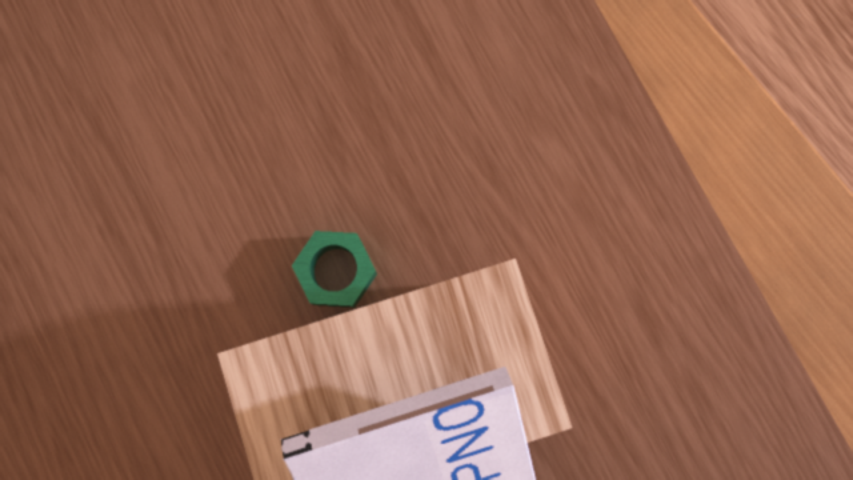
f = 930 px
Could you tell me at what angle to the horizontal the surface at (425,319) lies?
0 degrees
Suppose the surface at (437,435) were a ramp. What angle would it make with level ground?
45 degrees
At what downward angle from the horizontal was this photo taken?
83 degrees
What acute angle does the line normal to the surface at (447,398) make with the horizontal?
46 degrees
